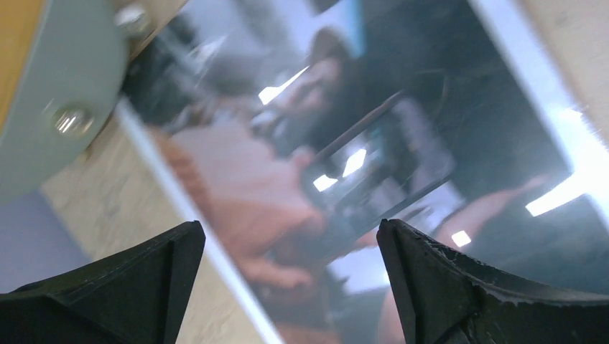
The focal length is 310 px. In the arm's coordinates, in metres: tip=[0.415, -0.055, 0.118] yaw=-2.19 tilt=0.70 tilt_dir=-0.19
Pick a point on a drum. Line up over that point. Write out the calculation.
Drum: at (57, 93)
Going straight down, the gripper lands at: (339, 184)
Gap right in the picture ≈ -0.182 m
Gap up in the picture ≈ 0.066 m
Picture right, in the arm's axes = (cos(yaw), sin(yaw)) = (cos(-2.19), sin(-2.19)) = (-0.580, -0.814)
Picture up, in the arm's axes = (-sin(yaw), cos(yaw)) = (0.814, -0.580)
Move = gap right × picture right + gap up × picture up = -0.182 × (-0.580, -0.814) + 0.066 × (0.814, -0.580) = (0.159, 0.110) m
Target = tip + move = (0.415, -0.055) + (0.159, 0.110) = (0.574, 0.055) m
Length of the move = √(0.159² + 0.110²) = 0.193 m
Lined up before the move (within 0.02 m)? 0.193 ≥ 0.02, so no
